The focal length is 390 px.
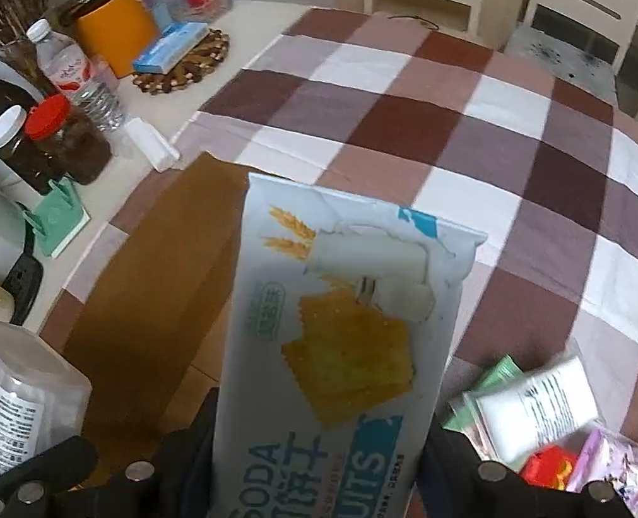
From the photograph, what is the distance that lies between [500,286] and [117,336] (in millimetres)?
349

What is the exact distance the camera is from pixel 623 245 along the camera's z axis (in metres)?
0.36

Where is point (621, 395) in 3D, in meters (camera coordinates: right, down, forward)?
(0.317, 0.133, 0.295)

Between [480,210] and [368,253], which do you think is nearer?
[368,253]

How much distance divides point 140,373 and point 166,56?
0.49 metres

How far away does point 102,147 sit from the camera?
0.47 meters

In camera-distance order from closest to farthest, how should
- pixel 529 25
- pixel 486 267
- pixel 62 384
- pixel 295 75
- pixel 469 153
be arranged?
1. pixel 62 384
2. pixel 486 267
3. pixel 469 153
4. pixel 295 75
5. pixel 529 25

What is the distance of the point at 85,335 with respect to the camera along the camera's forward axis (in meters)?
0.22

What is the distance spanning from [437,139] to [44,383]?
1.497ft

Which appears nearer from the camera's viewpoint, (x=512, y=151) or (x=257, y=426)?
(x=257, y=426)

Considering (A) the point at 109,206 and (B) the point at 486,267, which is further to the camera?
(A) the point at 109,206

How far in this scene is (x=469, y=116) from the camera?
0.45m

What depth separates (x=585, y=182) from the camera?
399 millimetres

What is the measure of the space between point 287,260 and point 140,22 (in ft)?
2.22

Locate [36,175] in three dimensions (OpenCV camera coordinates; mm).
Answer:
(-419, -136, 459)

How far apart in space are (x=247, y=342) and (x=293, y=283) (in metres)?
0.02

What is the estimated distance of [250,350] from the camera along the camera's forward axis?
0.09 meters

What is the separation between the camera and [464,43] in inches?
20.54

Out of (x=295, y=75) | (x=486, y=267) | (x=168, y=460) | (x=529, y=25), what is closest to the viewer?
(x=168, y=460)

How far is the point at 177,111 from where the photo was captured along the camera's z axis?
0.52m

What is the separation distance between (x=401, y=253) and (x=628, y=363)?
0.39m

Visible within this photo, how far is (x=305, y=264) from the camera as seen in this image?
91 mm

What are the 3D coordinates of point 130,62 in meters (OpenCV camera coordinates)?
(-0.313, -0.339, 0.540)
